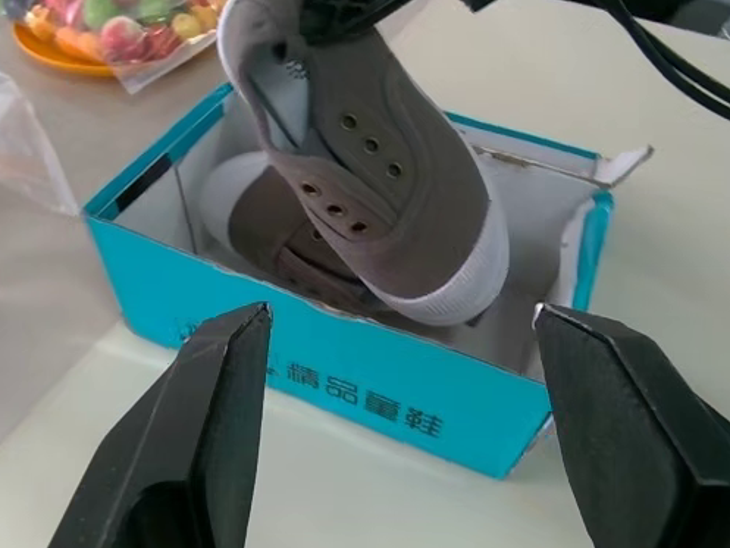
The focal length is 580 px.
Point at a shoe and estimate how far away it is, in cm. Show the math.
Location: (384, 177)
Edge pixels: (297, 197), (426, 98)
Span in the image = sqrt((426 - 297)^2 + (197 - 98)^2) = 163 px
Real span ≈ 5.6 cm
Depth = focal length * real span / span in the image = 580 * 5.6 / 163 = 19.9 cm
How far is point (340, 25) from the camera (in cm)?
18.0
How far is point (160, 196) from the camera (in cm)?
25.7
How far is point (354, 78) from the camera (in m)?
0.19
